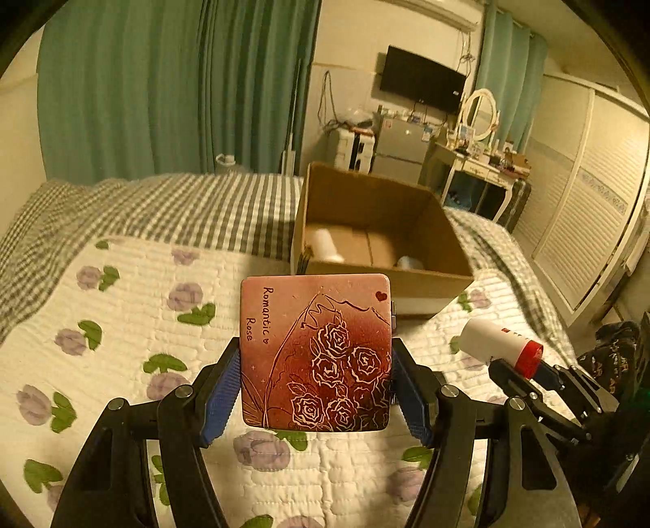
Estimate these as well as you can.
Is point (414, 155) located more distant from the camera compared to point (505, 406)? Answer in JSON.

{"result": true}

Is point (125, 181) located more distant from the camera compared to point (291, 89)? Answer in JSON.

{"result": false}

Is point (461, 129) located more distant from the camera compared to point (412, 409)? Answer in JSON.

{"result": true}

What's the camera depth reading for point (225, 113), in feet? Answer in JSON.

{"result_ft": 5.5}

